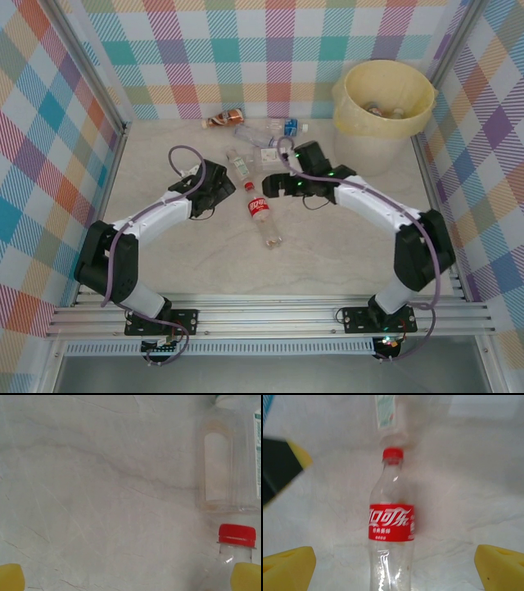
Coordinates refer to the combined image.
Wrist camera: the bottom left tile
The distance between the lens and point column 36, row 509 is 16.2 cm.
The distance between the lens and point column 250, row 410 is 17.2 cm.
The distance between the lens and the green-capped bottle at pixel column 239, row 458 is 16.7 cm.
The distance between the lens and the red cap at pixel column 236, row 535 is 17.9 cm.
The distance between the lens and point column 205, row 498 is 21.9 cm.
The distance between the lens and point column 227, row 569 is 20.5 cm.
